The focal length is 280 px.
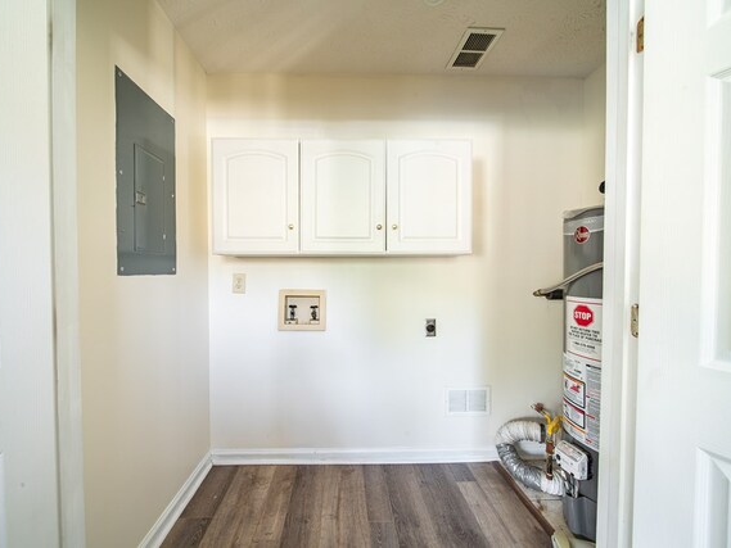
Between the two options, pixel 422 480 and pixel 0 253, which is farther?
pixel 422 480

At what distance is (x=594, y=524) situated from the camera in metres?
1.25

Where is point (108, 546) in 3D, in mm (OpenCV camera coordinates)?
(-904, 953, 936)

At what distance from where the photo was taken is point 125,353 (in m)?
1.02

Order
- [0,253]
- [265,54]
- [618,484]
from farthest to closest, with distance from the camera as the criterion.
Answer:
[265,54] > [618,484] > [0,253]

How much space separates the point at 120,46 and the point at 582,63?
234cm

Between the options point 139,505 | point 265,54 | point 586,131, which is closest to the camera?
point 139,505

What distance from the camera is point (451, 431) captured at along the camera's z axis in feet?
5.96

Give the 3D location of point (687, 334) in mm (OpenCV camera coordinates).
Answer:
(651, 123, 612)

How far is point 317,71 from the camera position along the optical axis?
1.71 m

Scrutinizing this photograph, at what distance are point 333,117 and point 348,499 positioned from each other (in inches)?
85.8

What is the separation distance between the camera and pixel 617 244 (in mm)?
766

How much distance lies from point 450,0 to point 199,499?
2724mm

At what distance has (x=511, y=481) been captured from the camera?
1633 mm

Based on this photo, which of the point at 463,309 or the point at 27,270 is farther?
the point at 463,309

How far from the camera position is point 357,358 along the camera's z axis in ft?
5.86

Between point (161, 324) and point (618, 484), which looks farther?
point (161, 324)

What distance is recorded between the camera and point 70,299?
2.11 feet

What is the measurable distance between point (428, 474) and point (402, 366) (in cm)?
62

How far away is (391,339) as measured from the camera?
1.80 metres

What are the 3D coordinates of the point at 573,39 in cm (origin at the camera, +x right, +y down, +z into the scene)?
(108, -123, 155)

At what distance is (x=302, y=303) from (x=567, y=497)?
1589mm

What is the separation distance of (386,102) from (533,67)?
0.90 meters
